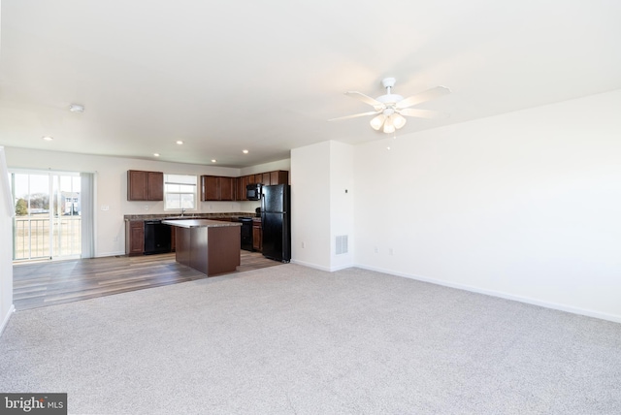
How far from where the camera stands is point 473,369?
2172 mm

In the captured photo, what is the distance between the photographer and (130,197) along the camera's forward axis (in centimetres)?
709

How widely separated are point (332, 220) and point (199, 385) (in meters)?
3.74

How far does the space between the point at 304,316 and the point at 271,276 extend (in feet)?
6.09

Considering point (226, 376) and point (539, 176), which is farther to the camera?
point (539, 176)

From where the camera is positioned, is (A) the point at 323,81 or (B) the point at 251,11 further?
(A) the point at 323,81

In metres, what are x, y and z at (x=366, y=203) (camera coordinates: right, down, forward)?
(1.11, -0.09, 5.57)

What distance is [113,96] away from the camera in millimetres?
3162

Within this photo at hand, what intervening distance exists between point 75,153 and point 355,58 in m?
7.16

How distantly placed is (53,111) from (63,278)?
9.18 feet

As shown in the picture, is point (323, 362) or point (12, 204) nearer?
point (323, 362)

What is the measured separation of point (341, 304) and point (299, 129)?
2.77 metres

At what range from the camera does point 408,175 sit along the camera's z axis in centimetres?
491

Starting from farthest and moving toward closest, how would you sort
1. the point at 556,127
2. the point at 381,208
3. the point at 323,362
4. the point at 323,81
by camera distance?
the point at 381,208 > the point at 556,127 > the point at 323,81 > the point at 323,362

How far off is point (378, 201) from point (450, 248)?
4.97ft

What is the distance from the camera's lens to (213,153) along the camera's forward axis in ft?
21.7

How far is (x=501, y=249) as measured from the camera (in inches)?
154

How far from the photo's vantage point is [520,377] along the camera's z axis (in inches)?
81.7

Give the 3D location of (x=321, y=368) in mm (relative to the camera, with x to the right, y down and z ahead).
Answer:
(87, 1262, 2186)

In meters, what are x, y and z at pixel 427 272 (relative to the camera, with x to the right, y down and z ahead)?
(1.96, 1.10, 4.69)

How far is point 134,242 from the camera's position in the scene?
22.7 ft

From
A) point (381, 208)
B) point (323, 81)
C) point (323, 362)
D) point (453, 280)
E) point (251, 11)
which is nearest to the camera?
point (251, 11)

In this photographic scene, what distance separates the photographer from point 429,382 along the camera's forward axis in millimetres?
2021
